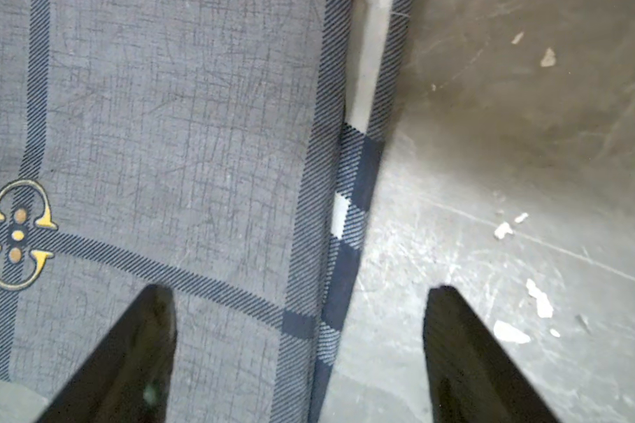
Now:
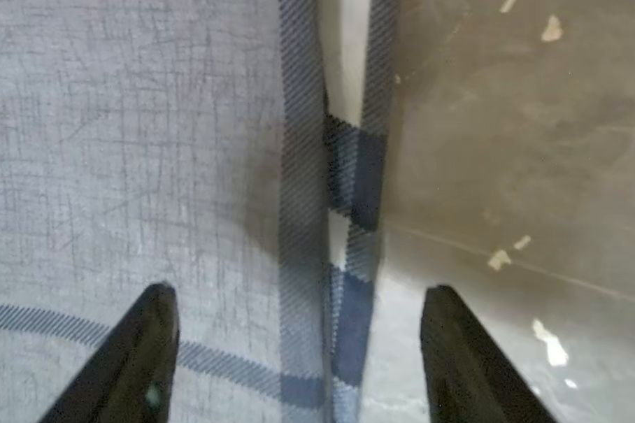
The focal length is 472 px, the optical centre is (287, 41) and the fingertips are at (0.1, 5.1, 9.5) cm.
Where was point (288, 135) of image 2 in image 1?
[314, 132]
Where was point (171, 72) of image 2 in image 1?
[236, 75]
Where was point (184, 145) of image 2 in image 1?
[237, 129]
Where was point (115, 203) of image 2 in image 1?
[176, 166]
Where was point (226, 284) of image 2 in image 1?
[252, 238]
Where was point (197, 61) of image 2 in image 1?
[257, 70]
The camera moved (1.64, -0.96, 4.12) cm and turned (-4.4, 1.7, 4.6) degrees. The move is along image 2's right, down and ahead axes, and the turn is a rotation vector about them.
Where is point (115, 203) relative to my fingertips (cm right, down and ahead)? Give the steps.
Same point in image 1: (176, 166)
Lens distortion: small
With the camera's turn undone = (176, 166) rotated by (4.4, -1.7, -4.6) degrees = (172, 138)
Parallax in y = 138 − 203 = -65 px
Pixels from centre = 138 − 41 = 97 px
Depth = (focal length × move down − pixels from centre × move ahead) / parallax = (472 × (-0.96) − 97 × 4.12) / (-65) = (-453.12 − 399.64) / (-65) = -852.76 / (-65) = 13.1 cm
Right of the camera ≈ -4.8 cm
Down from the camera ≈ 4.2 cm
From the fingertips = (right, down, depth) − fingertips = (-4.8, 4.2, 13.1) − (0.1, 5.1, 9.5) = (-4.9, -0.9, 3.6) cm
Between the fingers? no
